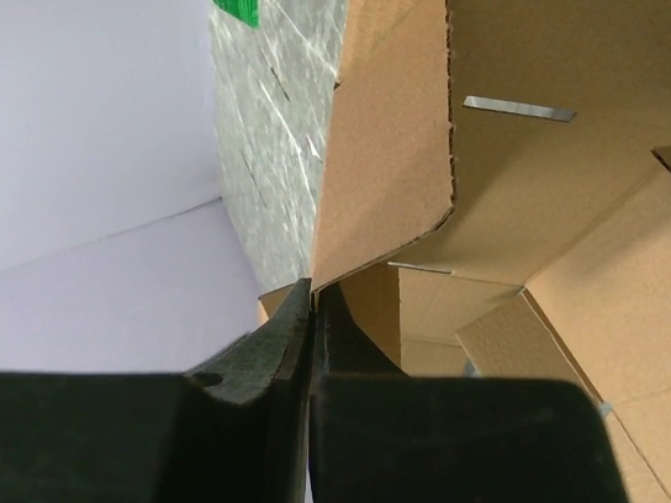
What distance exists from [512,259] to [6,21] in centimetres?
57.6

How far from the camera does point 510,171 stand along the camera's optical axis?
6.39 inches

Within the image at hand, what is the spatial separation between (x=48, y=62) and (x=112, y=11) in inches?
3.96

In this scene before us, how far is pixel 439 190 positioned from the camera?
8.5cm

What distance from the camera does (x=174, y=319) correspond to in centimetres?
86.8

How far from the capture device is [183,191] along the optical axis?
914 millimetres

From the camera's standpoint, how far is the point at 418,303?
244mm

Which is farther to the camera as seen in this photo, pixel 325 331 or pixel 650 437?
pixel 650 437

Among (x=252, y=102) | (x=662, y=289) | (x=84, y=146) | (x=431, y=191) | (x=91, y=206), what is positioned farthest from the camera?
(x=91, y=206)

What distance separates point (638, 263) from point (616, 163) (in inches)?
1.49

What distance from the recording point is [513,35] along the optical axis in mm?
115

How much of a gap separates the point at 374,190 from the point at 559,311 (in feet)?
0.474

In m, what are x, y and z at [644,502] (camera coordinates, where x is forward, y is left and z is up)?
(0.196, -0.123, -0.100)

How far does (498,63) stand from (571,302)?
0.122 metres

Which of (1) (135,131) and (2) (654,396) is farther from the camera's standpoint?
(1) (135,131)

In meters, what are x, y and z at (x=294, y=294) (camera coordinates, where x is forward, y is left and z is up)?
(0.130, 0.011, -0.011)

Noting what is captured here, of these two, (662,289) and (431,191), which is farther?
(662,289)

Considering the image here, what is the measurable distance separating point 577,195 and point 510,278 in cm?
6.1

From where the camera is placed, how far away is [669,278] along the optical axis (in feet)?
0.523

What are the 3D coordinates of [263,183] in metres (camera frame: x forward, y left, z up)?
(0.609, 0.091, 0.087)

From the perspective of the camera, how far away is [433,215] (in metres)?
0.085

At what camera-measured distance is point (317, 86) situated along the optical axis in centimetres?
36.4

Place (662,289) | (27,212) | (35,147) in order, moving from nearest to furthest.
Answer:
(662,289) < (35,147) < (27,212)
